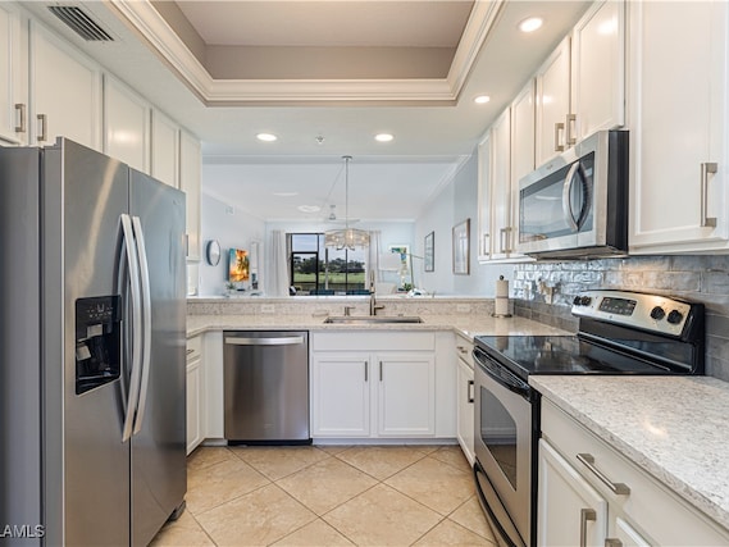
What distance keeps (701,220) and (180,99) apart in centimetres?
253

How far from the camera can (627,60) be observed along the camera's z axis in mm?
1271

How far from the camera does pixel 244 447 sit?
8.78 ft

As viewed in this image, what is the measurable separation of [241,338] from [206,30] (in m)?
1.94

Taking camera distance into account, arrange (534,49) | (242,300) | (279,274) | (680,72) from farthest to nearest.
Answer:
(279,274), (242,300), (534,49), (680,72)

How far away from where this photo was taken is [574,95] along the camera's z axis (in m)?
1.59

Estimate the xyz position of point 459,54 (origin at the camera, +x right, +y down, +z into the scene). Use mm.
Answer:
(510, -1178, 2021)

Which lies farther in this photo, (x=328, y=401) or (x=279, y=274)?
(x=279, y=274)

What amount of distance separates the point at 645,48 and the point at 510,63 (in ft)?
2.61

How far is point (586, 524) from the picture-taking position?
0.99 meters

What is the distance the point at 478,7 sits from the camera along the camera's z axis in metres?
1.69

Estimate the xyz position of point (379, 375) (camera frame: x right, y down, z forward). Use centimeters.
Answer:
(11, 72, 264)

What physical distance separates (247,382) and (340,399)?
66cm

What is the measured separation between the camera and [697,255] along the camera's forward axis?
1.32 meters

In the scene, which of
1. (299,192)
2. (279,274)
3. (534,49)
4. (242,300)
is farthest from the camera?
(279,274)

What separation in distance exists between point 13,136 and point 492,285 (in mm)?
3184

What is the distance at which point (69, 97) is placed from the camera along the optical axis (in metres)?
1.69

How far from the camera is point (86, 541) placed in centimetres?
124

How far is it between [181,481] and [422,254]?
722cm

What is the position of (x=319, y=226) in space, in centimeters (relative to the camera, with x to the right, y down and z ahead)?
(-116, -122, 973)

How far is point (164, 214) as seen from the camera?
1715 mm

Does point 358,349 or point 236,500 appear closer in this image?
point 236,500

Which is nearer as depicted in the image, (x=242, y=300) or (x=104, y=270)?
(x=104, y=270)
